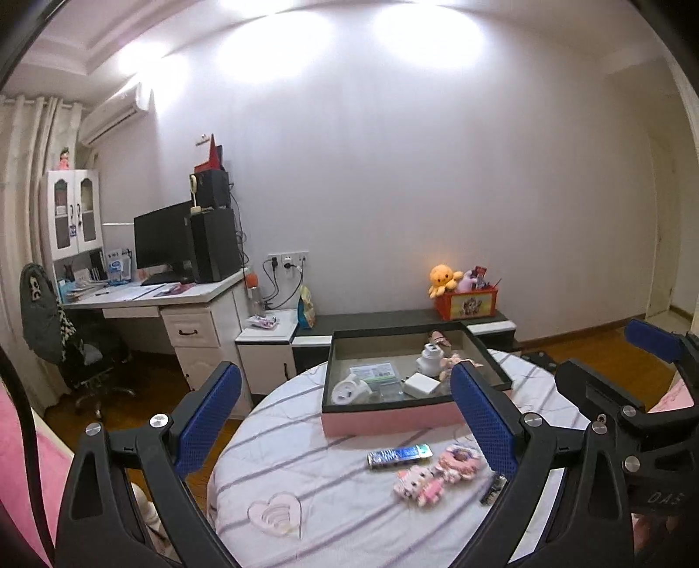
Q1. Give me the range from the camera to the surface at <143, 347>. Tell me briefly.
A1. Approximately 1.82 meters.

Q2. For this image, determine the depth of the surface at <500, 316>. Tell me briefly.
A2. Its depth is about 1.29 meters.

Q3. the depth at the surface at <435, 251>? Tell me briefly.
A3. The surface at <435, 251> sits about 1.44 meters away.

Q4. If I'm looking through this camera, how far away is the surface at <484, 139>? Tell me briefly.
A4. Its depth is about 1.24 meters.

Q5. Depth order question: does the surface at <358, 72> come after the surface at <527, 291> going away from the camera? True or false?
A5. False

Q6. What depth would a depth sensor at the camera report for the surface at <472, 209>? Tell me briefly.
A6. The camera is 1.36 meters from the surface at <472, 209>.

